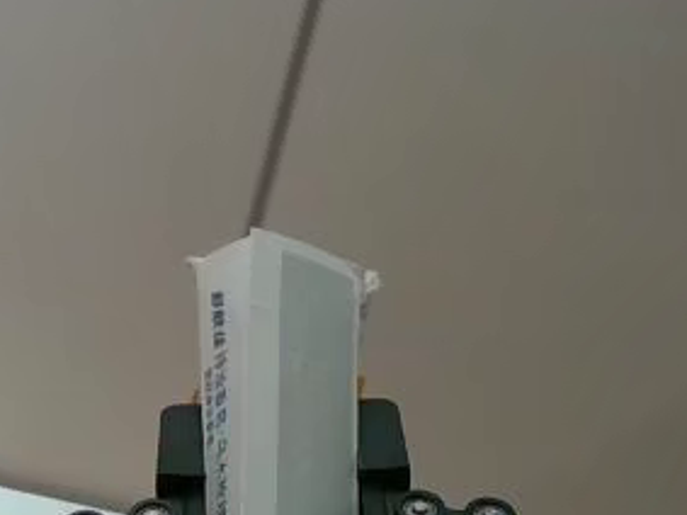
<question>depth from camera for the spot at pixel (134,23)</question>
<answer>17.3 in</answer>
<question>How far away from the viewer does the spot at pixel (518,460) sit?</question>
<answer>21.5 in</answer>
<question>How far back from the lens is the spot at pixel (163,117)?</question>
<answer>18.0 in</answer>
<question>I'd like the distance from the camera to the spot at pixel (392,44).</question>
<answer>17.3 in</answer>
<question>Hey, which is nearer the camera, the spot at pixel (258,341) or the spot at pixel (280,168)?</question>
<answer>The spot at pixel (258,341)</answer>
